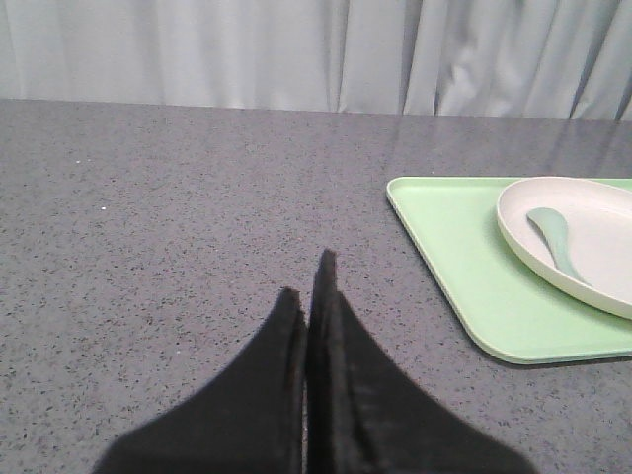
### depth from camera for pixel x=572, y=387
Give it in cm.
It's about 34.4 cm away.

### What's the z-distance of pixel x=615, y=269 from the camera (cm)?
The depth is 46.8 cm.

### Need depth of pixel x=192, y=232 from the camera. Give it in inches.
Its depth is about 17.6 in.

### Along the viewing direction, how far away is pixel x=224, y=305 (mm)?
373 mm or so.

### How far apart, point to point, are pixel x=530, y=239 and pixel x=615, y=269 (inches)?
Around 3.1 in.

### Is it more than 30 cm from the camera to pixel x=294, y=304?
nope

